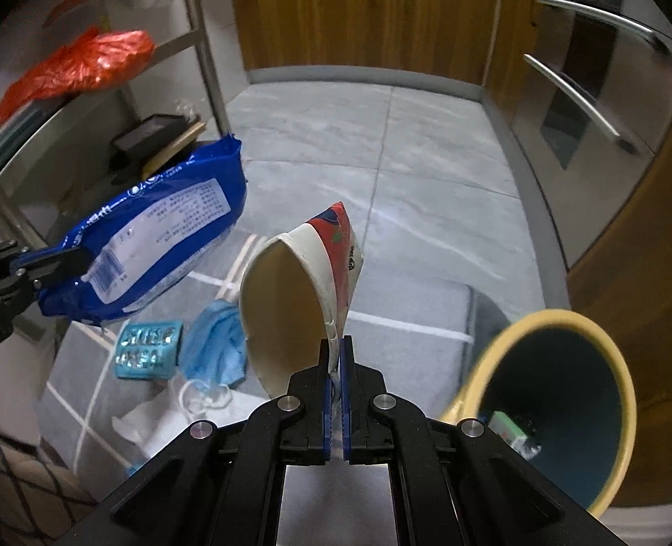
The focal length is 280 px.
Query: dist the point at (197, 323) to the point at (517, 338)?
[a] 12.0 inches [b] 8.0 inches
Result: [a] 12.0 inches
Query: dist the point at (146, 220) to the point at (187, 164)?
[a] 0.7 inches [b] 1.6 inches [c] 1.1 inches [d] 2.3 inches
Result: [b] 1.6 inches
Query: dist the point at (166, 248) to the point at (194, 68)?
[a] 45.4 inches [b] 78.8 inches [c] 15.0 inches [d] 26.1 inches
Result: [a] 45.4 inches
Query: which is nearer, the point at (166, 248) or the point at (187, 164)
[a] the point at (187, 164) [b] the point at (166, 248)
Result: [a] the point at (187, 164)
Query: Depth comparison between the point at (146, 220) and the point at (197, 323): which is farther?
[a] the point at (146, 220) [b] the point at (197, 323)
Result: [b] the point at (197, 323)
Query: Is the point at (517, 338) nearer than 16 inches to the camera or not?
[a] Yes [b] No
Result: [a] Yes
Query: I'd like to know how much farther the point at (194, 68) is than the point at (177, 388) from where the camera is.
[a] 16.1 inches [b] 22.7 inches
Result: [b] 22.7 inches
